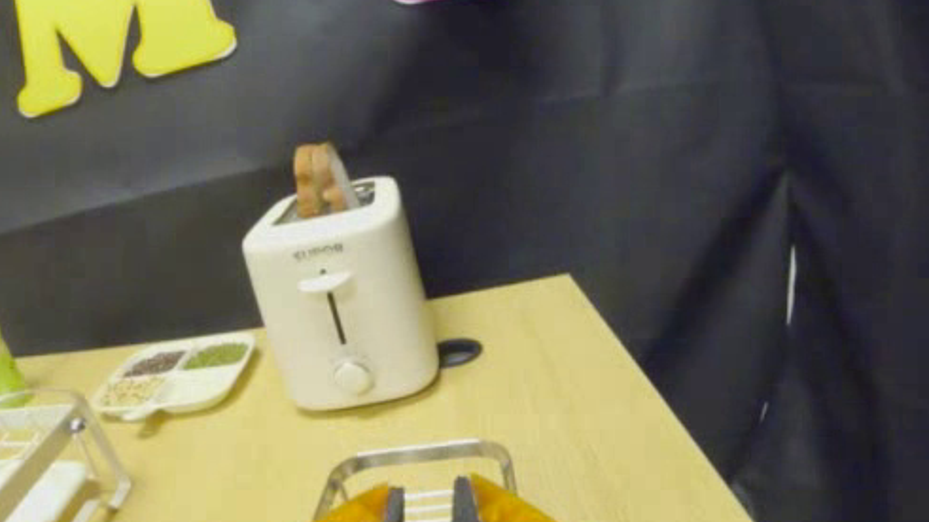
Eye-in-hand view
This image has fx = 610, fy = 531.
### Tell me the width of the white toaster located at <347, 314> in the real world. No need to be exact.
About 116 millimeters

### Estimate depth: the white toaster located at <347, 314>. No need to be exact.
About 410 millimeters

